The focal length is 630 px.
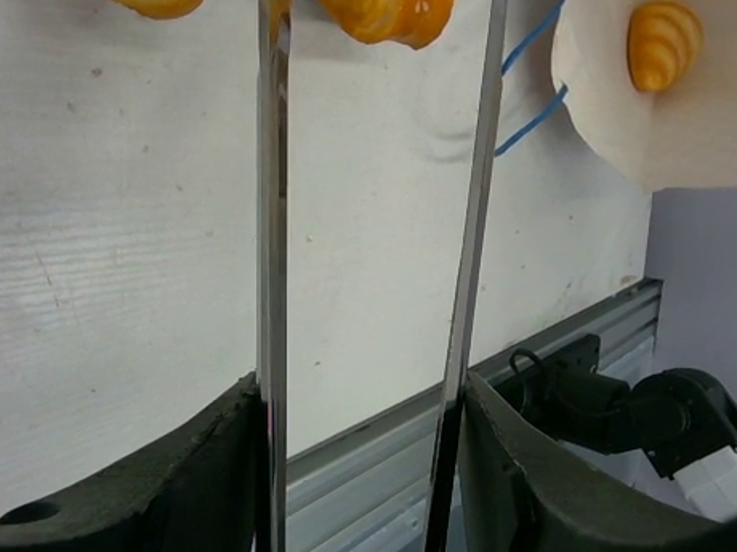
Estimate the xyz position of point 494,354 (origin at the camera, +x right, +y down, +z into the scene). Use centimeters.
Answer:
(9.7, 6.1, 47.7)

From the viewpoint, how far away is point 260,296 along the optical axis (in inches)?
11.66

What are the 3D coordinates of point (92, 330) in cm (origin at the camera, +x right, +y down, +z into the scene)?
(-10.4, 2.1, 24.0)

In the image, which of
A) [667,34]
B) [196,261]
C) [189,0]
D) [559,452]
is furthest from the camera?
[667,34]

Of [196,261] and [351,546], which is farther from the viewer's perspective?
[351,546]

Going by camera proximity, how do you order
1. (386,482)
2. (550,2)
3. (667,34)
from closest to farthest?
(386,482) < (550,2) < (667,34)

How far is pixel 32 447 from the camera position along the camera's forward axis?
23.1 cm

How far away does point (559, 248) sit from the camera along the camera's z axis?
0.531m

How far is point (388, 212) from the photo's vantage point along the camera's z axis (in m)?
0.356

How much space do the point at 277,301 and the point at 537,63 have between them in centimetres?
27.5

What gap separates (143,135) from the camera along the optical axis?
9.55 inches

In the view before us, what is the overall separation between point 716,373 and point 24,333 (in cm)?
73.9

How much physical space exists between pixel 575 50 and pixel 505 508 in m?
0.395

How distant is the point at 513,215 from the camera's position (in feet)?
1.512

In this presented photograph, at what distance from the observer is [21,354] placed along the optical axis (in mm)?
223

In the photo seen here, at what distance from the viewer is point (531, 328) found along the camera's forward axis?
1.696 feet

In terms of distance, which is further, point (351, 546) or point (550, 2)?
point (550, 2)

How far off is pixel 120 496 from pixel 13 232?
0.168 metres

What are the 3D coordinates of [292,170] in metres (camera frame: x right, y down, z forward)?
(-0.036, -0.050, 0.300)

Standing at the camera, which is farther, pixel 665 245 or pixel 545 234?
pixel 665 245

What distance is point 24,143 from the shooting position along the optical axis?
213mm

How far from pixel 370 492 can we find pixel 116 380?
0.188 meters
